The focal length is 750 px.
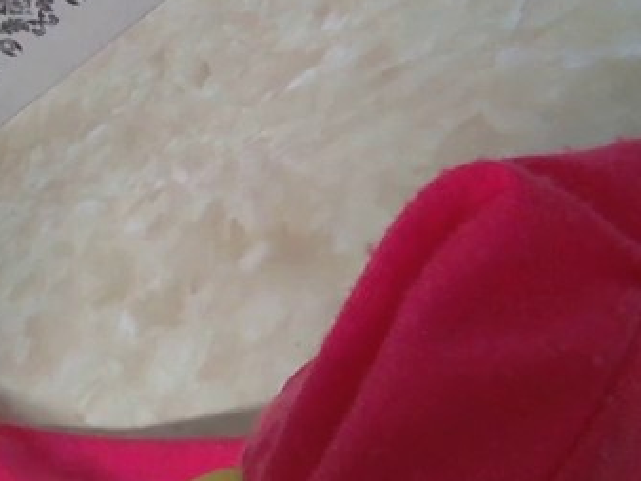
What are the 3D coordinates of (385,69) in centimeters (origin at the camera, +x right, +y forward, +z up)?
(2.9, 34.3, 7.8)

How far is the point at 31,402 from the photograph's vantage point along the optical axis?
38.6cm

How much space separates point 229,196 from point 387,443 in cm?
30.5

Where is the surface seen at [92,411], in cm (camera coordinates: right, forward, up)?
(-11.2, 35.9, -8.4)

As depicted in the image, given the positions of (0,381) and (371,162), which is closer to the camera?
(371,162)

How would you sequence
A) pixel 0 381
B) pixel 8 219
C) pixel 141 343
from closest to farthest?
pixel 141 343
pixel 0 381
pixel 8 219

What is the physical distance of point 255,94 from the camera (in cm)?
38.5

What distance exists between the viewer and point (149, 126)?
1.391 ft

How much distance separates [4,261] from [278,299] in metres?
0.220

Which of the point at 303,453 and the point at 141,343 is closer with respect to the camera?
the point at 303,453

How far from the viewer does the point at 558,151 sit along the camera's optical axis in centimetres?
28.1

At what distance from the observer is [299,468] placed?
0.074 metres

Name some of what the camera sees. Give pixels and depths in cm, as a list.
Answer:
- red t-shirt [546, 392]: 6.9 cm

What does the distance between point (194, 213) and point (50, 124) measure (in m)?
0.174

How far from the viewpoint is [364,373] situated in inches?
2.91

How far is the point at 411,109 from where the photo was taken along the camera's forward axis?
12.82 inches

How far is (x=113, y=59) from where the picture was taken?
47.3cm

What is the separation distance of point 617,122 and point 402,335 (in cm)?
22.9
